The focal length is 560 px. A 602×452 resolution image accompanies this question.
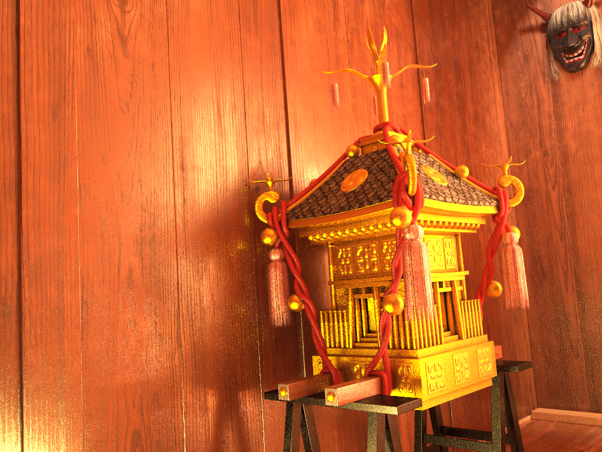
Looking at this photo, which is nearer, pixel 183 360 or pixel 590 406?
pixel 183 360

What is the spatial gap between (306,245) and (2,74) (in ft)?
3.15

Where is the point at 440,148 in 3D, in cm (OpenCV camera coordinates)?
(62, -35, 249)

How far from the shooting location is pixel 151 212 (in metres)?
1.49

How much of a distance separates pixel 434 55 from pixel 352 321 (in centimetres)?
155

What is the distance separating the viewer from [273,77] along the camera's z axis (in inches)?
72.9

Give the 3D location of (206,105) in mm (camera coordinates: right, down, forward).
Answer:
(-273, -350, 1653)

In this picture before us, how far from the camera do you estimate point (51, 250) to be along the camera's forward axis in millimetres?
1299

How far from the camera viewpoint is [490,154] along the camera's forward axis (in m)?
2.84

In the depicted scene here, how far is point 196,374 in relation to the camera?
4.98ft

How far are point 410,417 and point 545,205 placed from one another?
139cm

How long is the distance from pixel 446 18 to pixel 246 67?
1.38m

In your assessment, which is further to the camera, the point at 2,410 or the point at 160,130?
the point at 160,130

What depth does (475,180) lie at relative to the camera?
168 centimetres

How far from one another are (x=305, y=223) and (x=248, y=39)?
64 centimetres

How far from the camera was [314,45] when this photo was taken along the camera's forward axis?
2.01 m

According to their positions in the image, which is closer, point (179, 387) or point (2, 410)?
point (2, 410)

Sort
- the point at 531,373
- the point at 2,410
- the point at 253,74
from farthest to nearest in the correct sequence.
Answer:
the point at 531,373 → the point at 253,74 → the point at 2,410

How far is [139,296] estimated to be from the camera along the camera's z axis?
4.71ft

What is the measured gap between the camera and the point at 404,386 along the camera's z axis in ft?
4.60

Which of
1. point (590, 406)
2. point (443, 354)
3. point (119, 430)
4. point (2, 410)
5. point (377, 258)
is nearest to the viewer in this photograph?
point (2, 410)

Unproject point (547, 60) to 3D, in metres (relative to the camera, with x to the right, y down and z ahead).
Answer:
(1.28, -0.86, 2.85)

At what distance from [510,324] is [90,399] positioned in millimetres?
2084
